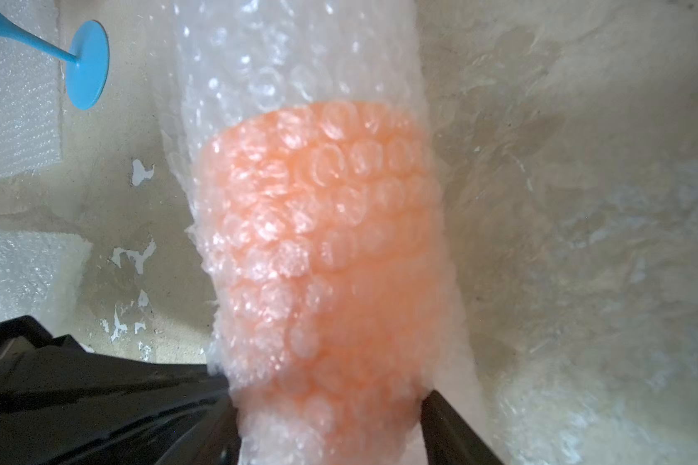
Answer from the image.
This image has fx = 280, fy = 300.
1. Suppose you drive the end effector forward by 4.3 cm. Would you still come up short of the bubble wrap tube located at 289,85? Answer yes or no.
no
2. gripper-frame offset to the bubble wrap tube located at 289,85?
It's 0.4 in left, 3.6 in up and 0.7 in forward in the gripper's frame.
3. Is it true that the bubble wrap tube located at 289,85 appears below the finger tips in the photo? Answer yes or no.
No.
